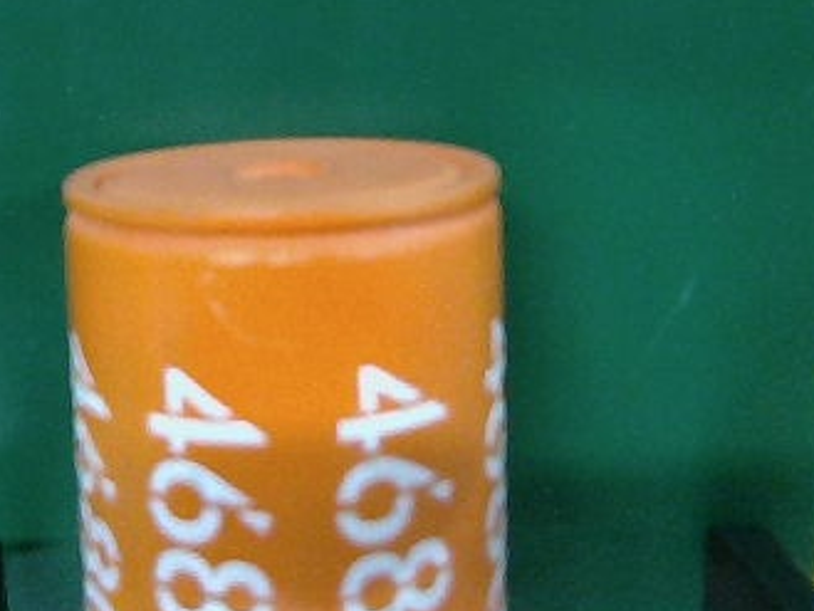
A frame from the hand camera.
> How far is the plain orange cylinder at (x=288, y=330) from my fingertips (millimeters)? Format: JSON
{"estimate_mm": 63}
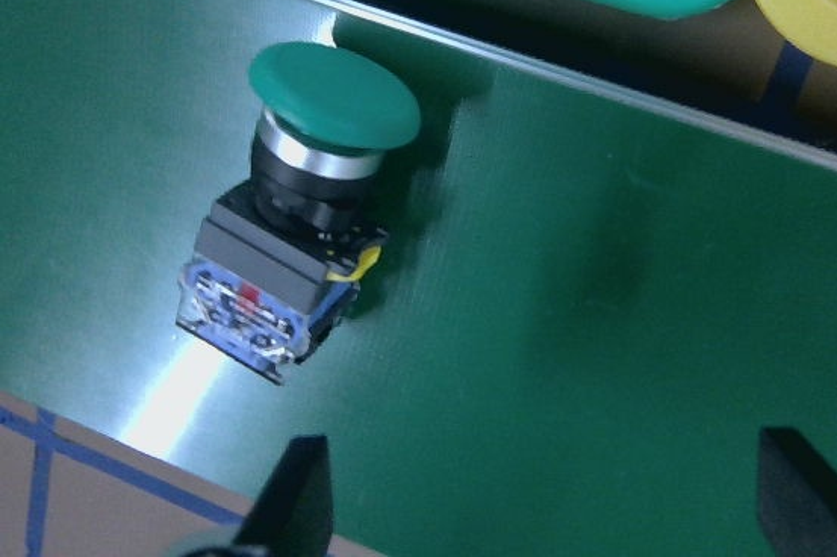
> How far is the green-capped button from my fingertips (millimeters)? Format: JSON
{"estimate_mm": 92}
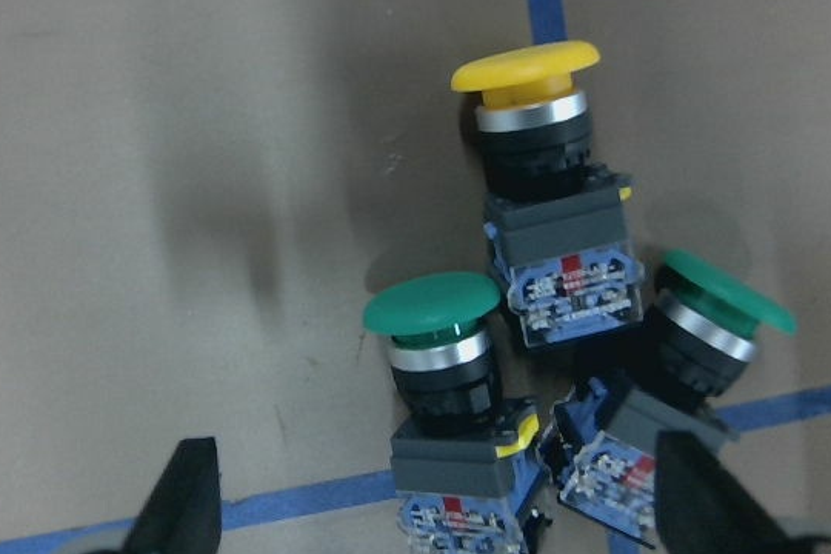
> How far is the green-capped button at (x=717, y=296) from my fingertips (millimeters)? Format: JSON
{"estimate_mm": 87}
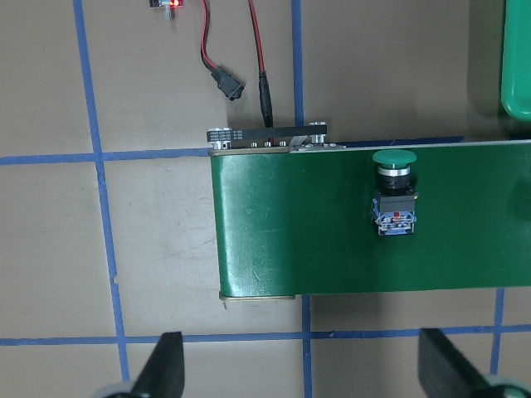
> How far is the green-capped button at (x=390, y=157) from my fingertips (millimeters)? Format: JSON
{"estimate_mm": 243}
